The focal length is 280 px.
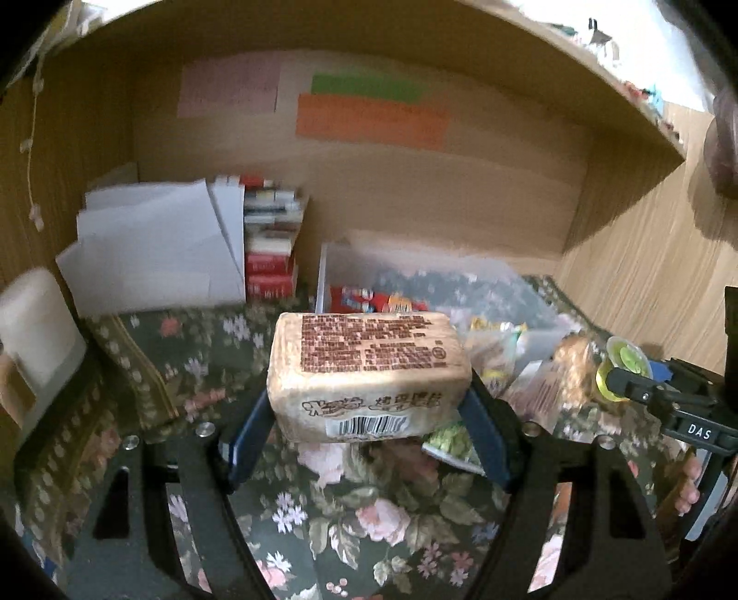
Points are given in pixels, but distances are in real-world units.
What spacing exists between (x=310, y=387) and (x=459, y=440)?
0.486 feet

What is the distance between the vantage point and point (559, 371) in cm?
20.4

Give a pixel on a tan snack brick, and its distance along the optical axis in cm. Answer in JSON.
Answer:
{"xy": [366, 374], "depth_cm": 9.0}

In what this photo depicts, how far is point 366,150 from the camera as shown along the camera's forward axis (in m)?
0.345

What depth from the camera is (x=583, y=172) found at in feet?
1.270

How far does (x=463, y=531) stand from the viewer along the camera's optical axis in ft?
0.440

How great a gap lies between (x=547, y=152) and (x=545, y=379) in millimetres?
394

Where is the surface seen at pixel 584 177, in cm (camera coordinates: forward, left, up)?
(39.3, -41.5, 23.3)

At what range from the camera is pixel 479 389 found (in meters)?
0.094

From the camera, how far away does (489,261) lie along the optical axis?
1.173ft

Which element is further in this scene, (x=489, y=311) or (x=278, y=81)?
(x=489, y=311)

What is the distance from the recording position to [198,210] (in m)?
0.231

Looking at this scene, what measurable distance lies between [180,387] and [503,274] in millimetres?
407

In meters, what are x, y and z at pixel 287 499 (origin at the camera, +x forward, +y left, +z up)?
(0.144, 0.053, -0.128)

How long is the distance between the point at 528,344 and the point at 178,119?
503 mm

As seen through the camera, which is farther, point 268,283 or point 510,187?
point 510,187

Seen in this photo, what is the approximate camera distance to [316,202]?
377mm

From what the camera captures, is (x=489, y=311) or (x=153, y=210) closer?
(x=153, y=210)
